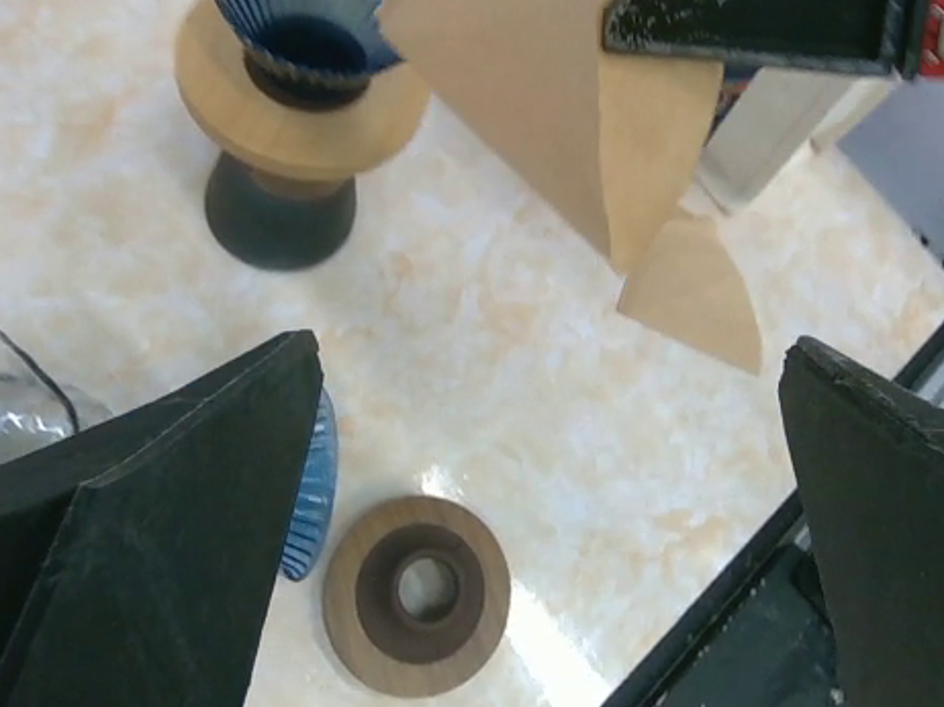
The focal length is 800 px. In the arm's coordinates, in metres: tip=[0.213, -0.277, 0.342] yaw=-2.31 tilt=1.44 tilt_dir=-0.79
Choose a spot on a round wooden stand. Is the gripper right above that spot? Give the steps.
Round wooden stand: at (295, 172)
Spot straight below the gripper: (316, 602)
Offset right in the image ≈ -0.053 m
Offset up in the image ≈ 0.160 m
Image right, in the arm's axes = (cos(yaw), sin(yaw)) = (cos(-2.31), sin(-2.31)) = (-0.674, -0.739)
Image up, in the arm's axes = (-sin(yaw), cos(yaw)) = (0.739, -0.674)
Move = offset right × image right + offset up × image up = -0.053 × (-0.674, -0.739) + 0.160 × (0.739, -0.674) = (0.154, -0.069) m
New position = tip + move = (0.213, -0.277) + (0.154, -0.069) = (0.367, -0.346) m
Length of the move = √(0.154² + (-0.069)²) = 0.169 m
Lined up (within 0.02 m)? 0.169 ≥ 0.02, so no
